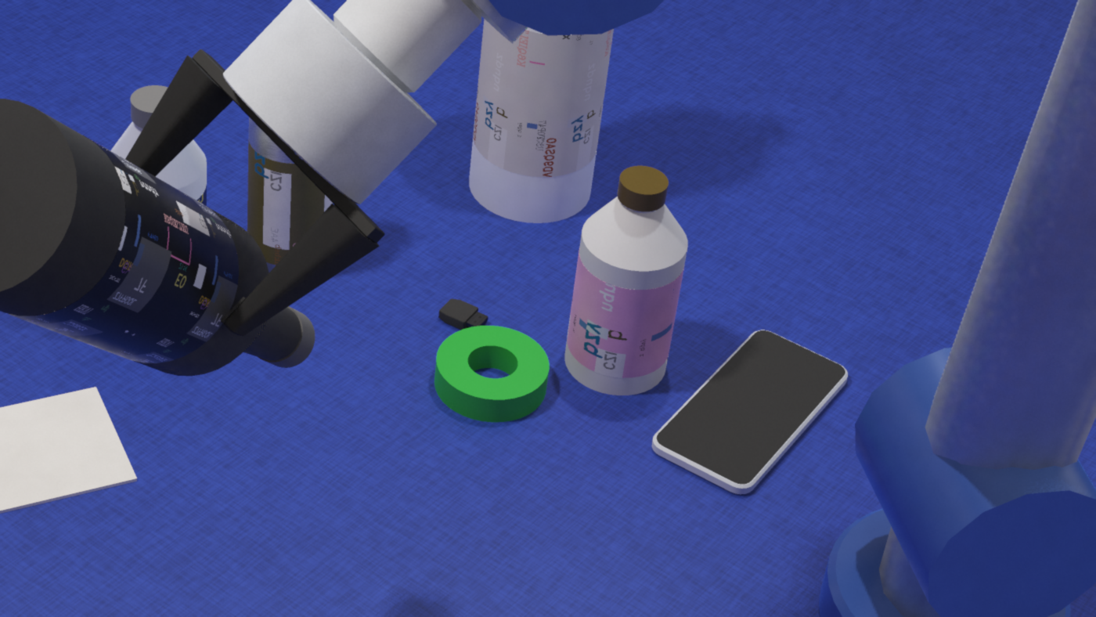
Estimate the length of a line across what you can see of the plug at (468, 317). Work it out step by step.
True size ~ 3.0 cm
Edge pixels: (442, 307), (483, 324)
Apparent size = sqrt((483 - 442)**2 + (324 - 307)**2) = 44 px
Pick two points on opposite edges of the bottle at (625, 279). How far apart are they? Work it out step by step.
True size ~ 6.5 cm
Edge pixels: (576, 272), (679, 287)
Apparent size = sqrt((679 - 576)**2 + (287 - 272)**2) = 104 px
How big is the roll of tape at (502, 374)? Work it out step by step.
True size ~ 7.1 cm
Edge pixels: (435, 368), (547, 379)
Apparent size = sqrt((547 - 435)**2 + (379 - 368)**2) = 113 px
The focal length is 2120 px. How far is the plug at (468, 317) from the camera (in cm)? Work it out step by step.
Depth = focal length * true size / apparent size = 2120 * 3.0 / 44 = 144.5 cm
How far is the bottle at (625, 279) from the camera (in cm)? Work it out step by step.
Depth = focal length * true size / apparent size = 2120 * 6.5 / 104 = 132.5 cm
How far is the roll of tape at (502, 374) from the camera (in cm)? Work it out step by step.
Depth = focal length * true size / apparent size = 2120 * 7.1 / 113 = 133.2 cm
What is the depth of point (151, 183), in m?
0.859
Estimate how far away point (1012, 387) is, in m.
1.065
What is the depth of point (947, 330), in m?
1.442
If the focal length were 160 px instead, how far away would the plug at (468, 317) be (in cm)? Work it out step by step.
Depth = focal length * true size / apparent size = 160 * 3.0 / 44 = 10.9 cm
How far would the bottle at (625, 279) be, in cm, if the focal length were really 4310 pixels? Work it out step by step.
Depth = focal length * true size / apparent size = 4310 * 6.5 / 104 = 269.4 cm
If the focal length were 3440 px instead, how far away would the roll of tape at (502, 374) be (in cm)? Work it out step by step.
Depth = focal length * true size / apparent size = 3440 * 7.1 / 113 = 216.1 cm
